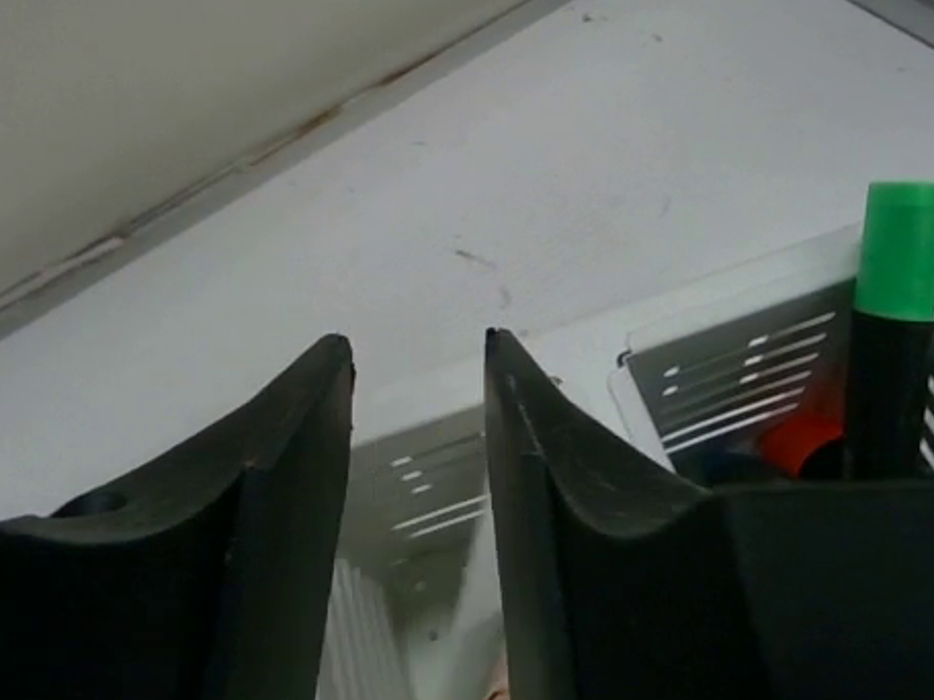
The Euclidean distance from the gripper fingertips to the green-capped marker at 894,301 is 0.115 m.
